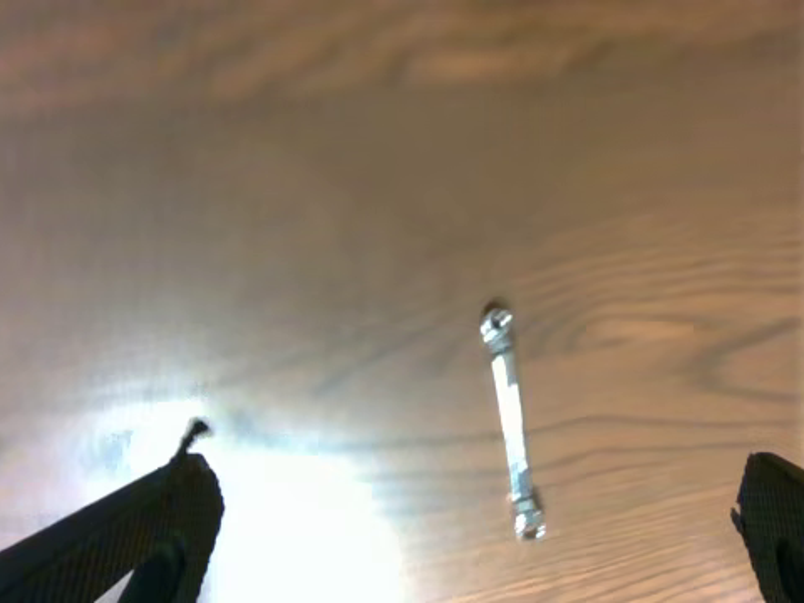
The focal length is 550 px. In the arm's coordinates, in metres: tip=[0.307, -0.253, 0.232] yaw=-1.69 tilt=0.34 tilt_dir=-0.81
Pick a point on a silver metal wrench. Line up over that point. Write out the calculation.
Silver metal wrench: at (496, 327)
Where the gripper would land: (388, 290)
Offset right in the image ≈ 0.068 m
Offset up in the image ≈ -0.025 m
Image right, in the arm's axes = (cos(yaw), sin(yaw)) = (cos(-1.69), sin(-1.69)) = (-0.119, -0.993)
Image up, in the arm's axes = (-sin(yaw), cos(yaw)) = (0.993, -0.119)
Move = offset right · image right + offset up · image up = 0.068 · (-0.119, -0.993) + (-0.025) · (0.993, -0.119) = (-0.033, -0.065) m
New position = tip + move = (0.307, -0.253) + (-0.033, -0.065) = (0.274, -0.318) m
Distance to move = √((-0.033)² + (-0.065)²) = 0.073 m
Lined up to begin with (within 0.02 m)? 0.073 ≥ 0.02, so no
